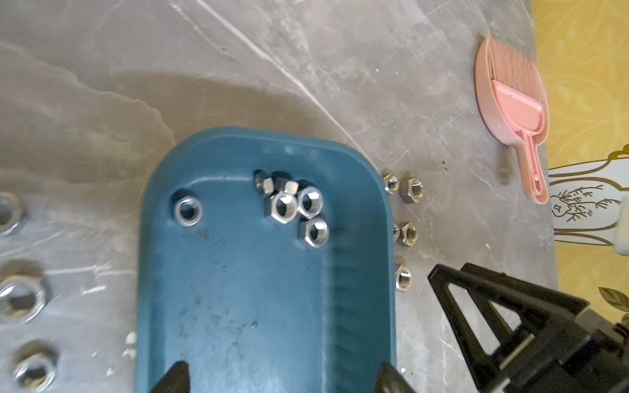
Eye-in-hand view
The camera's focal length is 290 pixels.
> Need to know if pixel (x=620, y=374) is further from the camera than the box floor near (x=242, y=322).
No
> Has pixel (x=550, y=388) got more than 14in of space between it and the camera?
No
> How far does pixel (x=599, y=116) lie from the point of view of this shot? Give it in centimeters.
About 53.3cm
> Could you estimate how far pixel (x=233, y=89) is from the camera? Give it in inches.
About 9.1in
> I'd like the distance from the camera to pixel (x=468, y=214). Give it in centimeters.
About 38.8cm
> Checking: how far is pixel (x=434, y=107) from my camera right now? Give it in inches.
About 14.5in
